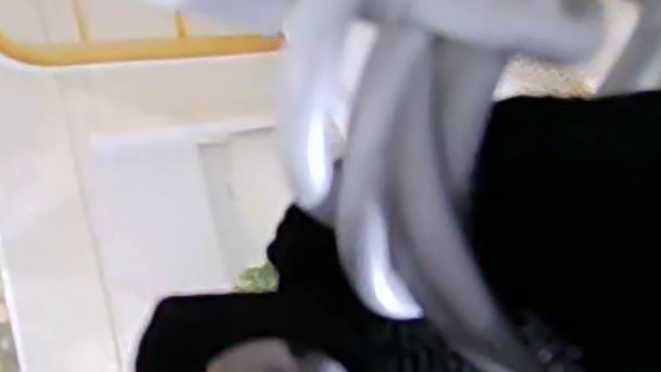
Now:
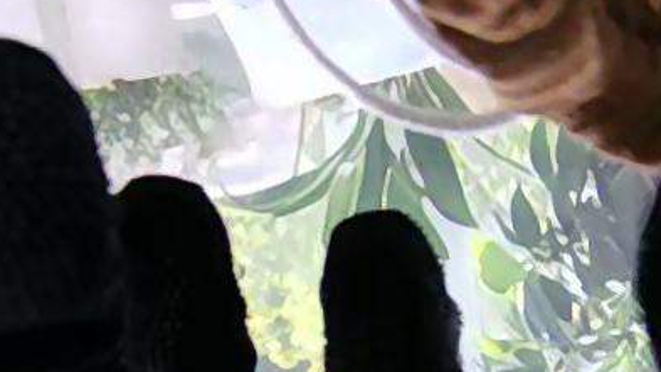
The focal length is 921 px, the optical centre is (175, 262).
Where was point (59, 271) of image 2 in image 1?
moved
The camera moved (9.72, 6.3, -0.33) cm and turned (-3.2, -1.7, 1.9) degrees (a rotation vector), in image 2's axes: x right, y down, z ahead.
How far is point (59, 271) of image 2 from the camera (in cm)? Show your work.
Same point in image 1: it moved, so can't triangulate
Depth ≈ 7.5 cm
